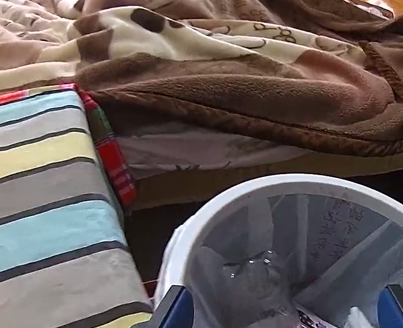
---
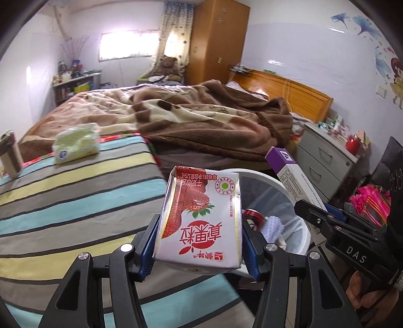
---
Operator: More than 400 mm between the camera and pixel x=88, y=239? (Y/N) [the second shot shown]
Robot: N
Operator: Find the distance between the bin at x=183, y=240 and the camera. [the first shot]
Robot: 219 mm
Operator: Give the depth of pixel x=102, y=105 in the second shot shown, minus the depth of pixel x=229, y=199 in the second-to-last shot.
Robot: 533 mm
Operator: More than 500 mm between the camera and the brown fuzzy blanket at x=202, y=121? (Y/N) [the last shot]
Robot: Y
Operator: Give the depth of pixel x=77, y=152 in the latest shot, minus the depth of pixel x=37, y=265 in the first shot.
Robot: 91 mm
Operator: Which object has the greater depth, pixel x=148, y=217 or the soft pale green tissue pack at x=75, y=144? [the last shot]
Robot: the soft pale green tissue pack at x=75, y=144
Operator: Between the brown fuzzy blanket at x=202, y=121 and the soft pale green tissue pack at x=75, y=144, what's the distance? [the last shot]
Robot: 565 mm
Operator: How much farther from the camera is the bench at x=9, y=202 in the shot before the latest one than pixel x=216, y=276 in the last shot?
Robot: 70 mm
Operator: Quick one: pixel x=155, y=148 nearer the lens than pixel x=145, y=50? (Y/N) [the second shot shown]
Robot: Y
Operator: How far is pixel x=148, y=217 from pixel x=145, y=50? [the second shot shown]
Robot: 2740 mm
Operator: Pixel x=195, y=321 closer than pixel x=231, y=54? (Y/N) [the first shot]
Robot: Y
